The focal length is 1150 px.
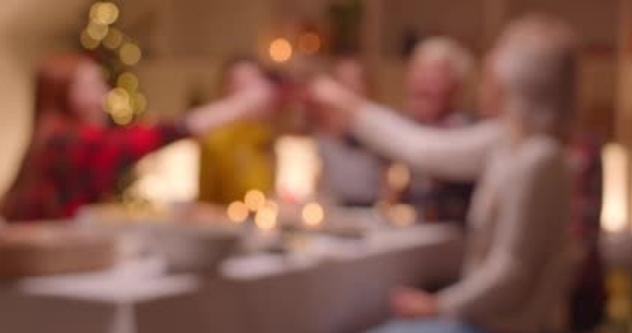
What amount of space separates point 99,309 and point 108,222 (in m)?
0.54

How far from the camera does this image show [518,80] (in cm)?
276

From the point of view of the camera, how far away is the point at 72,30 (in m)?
6.02

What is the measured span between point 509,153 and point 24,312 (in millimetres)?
1305

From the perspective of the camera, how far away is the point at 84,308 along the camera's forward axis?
1.95 metres

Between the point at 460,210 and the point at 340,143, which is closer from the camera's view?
the point at 460,210

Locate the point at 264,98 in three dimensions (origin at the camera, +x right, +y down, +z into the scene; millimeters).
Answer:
(-165, -221, 3709)

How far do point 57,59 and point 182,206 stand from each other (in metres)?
0.61

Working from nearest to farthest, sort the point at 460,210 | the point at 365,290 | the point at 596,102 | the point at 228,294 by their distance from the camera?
the point at 228,294 < the point at 365,290 < the point at 460,210 < the point at 596,102

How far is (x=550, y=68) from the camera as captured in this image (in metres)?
2.75

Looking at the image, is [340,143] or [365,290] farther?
[340,143]

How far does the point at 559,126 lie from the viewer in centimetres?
276

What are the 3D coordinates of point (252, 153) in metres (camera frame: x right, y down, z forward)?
(-0.26, -0.05, 4.64)

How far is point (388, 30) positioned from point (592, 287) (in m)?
2.27

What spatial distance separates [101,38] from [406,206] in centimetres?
175

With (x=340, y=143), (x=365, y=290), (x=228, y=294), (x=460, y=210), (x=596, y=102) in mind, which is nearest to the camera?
(x=228, y=294)

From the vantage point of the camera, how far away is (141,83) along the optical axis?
625 cm

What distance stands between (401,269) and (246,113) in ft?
3.22

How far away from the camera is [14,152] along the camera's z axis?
19.2 ft

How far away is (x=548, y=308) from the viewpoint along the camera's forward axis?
275cm

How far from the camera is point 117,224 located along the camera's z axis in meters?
2.43

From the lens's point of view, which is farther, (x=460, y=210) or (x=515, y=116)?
(x=460, y=210)

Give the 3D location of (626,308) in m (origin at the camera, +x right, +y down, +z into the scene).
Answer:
(1.28, 0.58, 4.76)
